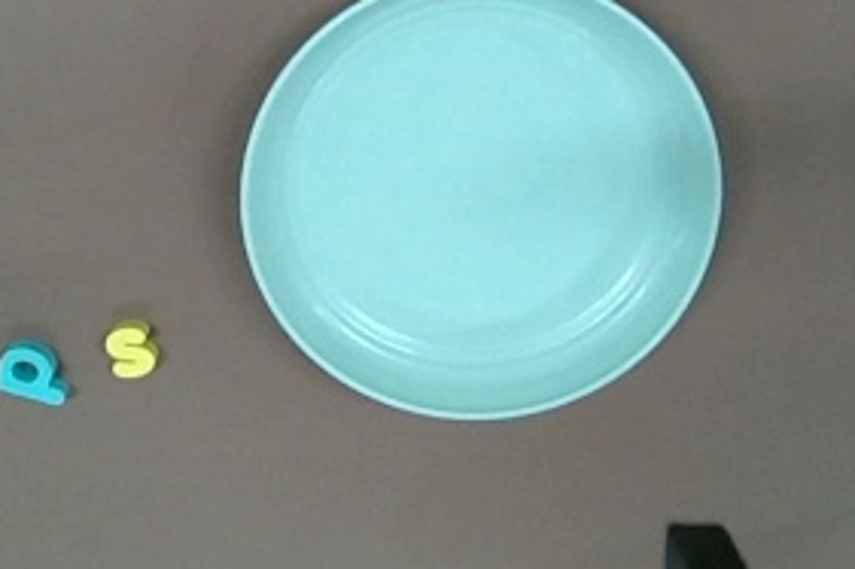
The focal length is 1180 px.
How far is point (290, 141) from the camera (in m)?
0.489
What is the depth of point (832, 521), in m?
0.560
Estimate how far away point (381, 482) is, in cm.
55.0
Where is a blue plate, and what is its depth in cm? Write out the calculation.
Location: (482, 168)
Edge pixels: (241, 194), (722, 194)
Size in the image = 722 - 241 = 481 px
Physical size ≈ 19.7 cm
Distance = focal length × physical size / size in the image = 1180 × 19.7 / 481 = 48.3 cm
